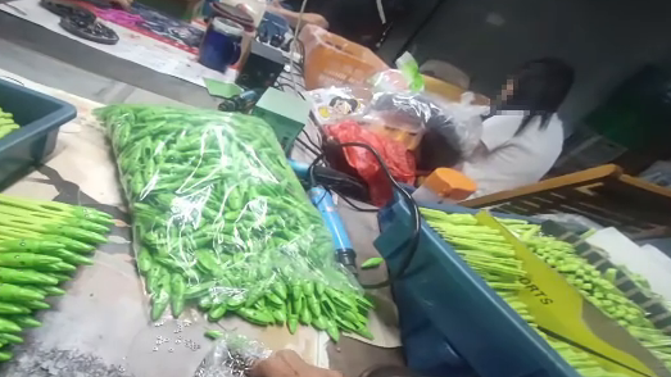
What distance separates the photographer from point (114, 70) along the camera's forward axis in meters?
0.811

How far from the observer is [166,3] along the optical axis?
139.2cm

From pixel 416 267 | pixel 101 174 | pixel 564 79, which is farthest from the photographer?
pixel 564 79

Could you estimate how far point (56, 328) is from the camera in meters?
0.259

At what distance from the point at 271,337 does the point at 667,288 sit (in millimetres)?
548

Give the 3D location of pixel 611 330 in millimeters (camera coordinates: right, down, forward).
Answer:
(244, 173, 394)

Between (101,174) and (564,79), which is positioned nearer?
(101,174)

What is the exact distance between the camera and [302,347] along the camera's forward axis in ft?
1.218

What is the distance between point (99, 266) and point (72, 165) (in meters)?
0.208

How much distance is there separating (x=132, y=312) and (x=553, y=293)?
40.9cm

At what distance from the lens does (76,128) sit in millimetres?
538

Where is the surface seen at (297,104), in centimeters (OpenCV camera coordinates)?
(-7.9, -19.6, 81.1)

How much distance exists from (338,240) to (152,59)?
2.497 feet

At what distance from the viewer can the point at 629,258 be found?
27.03 inches

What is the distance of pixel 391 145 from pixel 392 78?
0.327 m

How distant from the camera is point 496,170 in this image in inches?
63.89

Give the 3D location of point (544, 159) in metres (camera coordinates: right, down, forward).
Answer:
(0.703, -0.106, 1.667)

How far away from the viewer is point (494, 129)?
64.75 inches

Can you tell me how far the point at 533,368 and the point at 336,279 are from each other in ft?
0.701

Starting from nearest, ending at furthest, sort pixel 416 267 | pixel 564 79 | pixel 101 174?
pixel 416 267 < pixel 101 174 < pixel 564 79

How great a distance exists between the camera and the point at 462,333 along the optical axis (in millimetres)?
362
